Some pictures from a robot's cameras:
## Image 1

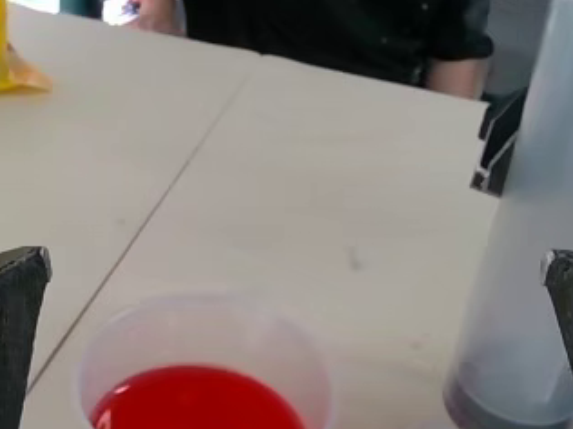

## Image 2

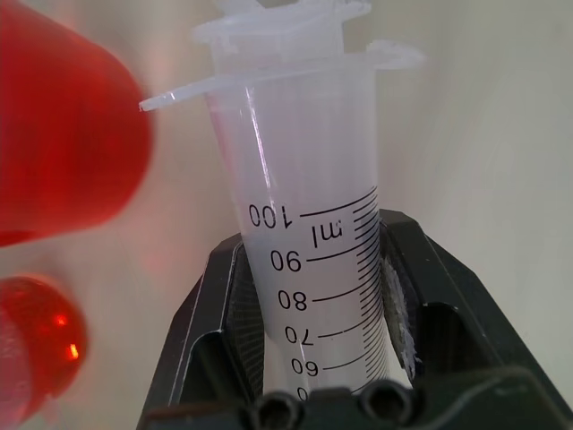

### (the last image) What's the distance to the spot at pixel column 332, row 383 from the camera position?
I'd say 8.3 centimeters.

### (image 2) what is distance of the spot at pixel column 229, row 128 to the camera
About 6.9 centimeters from the camera.

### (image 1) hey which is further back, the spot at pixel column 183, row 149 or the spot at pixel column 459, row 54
Looks like the spot at pixel column 459, row 54.

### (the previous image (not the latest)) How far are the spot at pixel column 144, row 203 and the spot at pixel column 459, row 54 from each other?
That's roughly 77.3 centimeters.

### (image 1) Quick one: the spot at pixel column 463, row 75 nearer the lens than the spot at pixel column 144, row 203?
Nope

